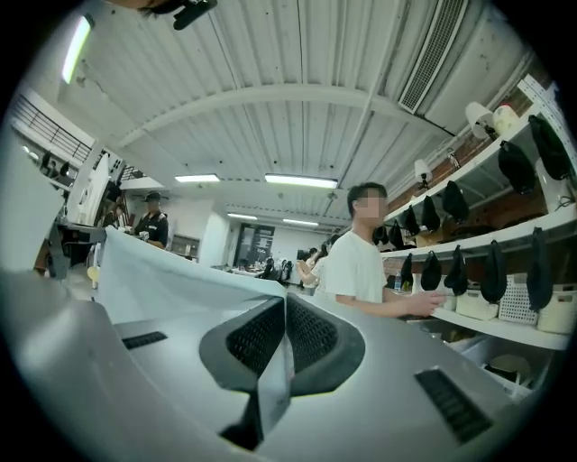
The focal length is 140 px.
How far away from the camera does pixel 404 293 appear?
1.020 meters

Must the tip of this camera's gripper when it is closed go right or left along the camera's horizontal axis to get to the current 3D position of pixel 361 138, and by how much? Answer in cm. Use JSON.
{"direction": "right", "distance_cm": 97.6}

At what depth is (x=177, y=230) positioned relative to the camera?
414.2cm

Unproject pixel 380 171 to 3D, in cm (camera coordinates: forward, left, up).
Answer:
(202.5, -159.4, 97.6)

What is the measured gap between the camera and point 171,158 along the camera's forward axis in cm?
225.8

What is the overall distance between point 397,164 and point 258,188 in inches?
115.92

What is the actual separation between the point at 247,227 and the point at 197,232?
1.845 m

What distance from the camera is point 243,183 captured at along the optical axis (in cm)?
316.4

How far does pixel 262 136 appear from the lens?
1.788 meters

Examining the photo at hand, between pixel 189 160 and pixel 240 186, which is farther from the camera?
pixel 240 186

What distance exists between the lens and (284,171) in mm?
2589

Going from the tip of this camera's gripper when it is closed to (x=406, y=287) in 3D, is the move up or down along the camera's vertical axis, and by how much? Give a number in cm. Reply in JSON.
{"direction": "down", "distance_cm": 57.5}

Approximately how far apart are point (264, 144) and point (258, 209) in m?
3.172

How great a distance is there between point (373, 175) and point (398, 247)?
1625 millimetres

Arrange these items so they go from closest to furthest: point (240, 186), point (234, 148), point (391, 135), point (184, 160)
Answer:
point (391, 135) < point (234, 148) < point (184, 160) < point (240, 186)

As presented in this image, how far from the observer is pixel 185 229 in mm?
4171

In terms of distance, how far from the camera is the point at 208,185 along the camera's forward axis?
10.892ft

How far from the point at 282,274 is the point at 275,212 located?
2190 millimetres

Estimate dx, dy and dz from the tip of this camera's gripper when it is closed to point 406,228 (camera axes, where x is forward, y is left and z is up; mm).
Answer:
(817, -978, 45)

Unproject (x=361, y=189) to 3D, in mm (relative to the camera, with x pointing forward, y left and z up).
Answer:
(693, -409, 211)

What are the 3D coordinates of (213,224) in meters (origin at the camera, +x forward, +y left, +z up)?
(4.568, 2.724, 0.130)

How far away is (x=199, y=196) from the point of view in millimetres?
4395

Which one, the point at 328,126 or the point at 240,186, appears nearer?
the point at 328,126

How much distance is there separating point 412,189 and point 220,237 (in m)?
5.823

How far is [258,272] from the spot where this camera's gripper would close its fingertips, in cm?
344.2

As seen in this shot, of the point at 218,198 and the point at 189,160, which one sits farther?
the point at 218,198

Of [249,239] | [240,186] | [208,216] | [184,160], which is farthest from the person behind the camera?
[249,239]
